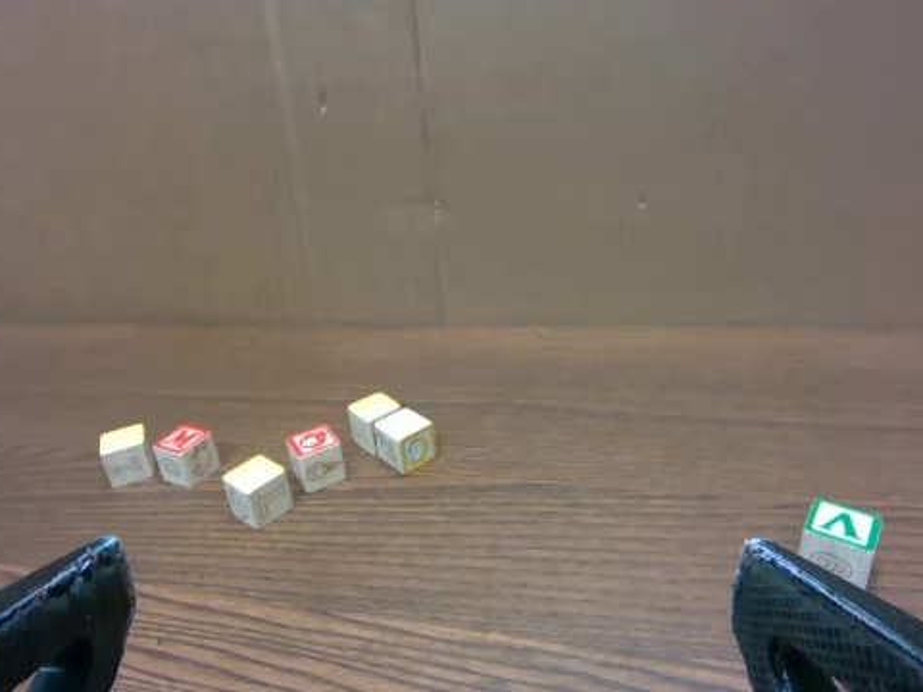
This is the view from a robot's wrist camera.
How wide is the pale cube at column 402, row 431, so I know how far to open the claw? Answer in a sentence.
For the pale cube at column 402, row 431, the width is 4.1 cm.

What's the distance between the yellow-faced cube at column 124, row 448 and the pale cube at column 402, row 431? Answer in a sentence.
The direct distance between the yellow-faced cube at column 124, row 448 and the pale cube at column 402, row 431 works out to 20.1 cm.

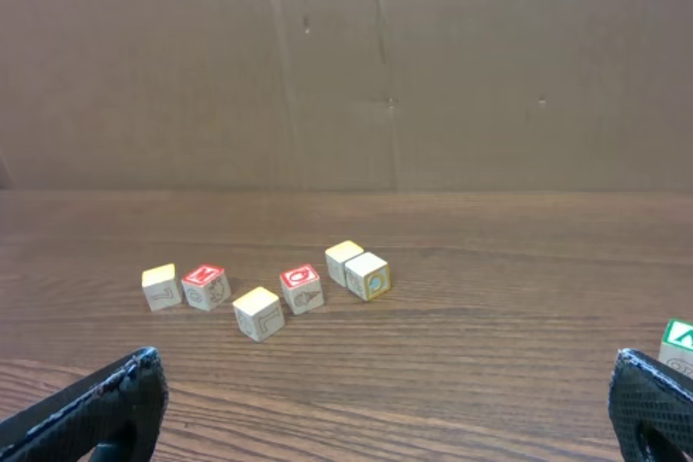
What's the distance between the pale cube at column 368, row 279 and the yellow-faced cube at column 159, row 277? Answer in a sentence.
The direct distance between the pale cube at column 368, row 279 and the yellow-faced cube at column 159, row 277 works out to 20.7 cm.

